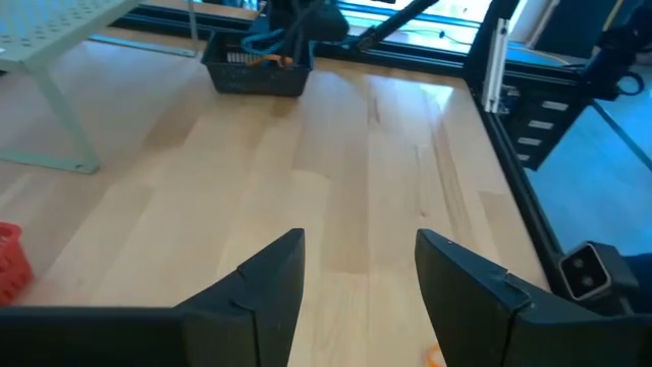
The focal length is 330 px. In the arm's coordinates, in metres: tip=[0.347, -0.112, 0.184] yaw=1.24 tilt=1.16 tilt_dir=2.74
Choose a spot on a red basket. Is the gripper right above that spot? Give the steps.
Red basket: pixel (16, 274)
Where the gripper would land: below the image
Offset right in the image ≈ -0.233 m
Offset up in the image ≈ 0.071 m
Image right, in the arm's axes = (cos(yaw), sin(yaw)) = (cos(1.24), sin(1.24)) = (0.325, 0.946)
Image up, in the arm's axes = (-sin(yaw), cos(yaw)) = (-0.946, 0.325)
Move = offset right × image right + offset up × image up = -0.233 × (0.325, 0.946) + 0.071 × (-0.946, 0.325) = (-0.143, -0.197) m
Goal = tip + move = (0.347, -0.112) + (-0.143, -0.197) = (0.204, -0.309) m
Length of the move = √((-0.143)² + (-0.197)²) = 0.243 m
Lined up (within 0.02 m)? 0.243 ≥ 0.02, so no
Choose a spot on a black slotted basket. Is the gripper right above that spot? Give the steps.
Black slotted basket: pixel (270, 80)
Where the gripper would land: below the image
Offset right in the image ≈ -0.076 m
Offset up in the image ≈ 0.387 m
Image right, in the arm's axes = (cos(yaw), sin(yaw)) = (cos(1.24), sin(1.24)) = (0.325, 0.946)
Image up, in the arm's axes = (-sin(yaw), cos(yaw)) = (-0.946, 0.325)
Move = offset right × image right + offset up × image up = -0.076 × (0.325, 0.946) + 0.387 × (-0.946, 0.325) = (-0.391, 0.054) m
Goal = tip + move = (0.347, -0.112) + (-0.391, 0.054) = (-0.044, -0.058) m
Length of the move = √((-0.391)² + 0.054²) = 0.395 m
Lined up (within 0.02 m)? 0.395 ≥ 0.02, so no
